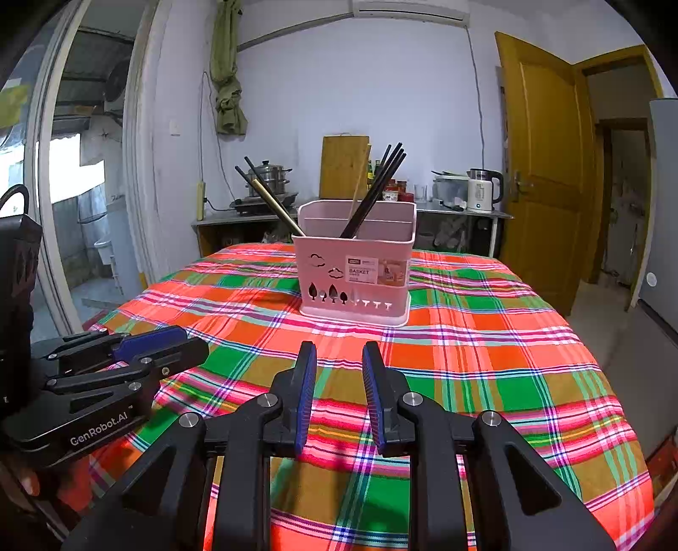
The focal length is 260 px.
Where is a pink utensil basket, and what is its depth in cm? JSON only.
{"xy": [351, 280], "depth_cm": 31.4}
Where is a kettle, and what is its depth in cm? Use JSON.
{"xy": [481, 184], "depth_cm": 114.0}
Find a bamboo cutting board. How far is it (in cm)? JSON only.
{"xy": [342, 165], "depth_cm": 159.0}
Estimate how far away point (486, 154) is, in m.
1.436
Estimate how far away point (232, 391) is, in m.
0.220
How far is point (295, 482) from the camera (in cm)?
13.9
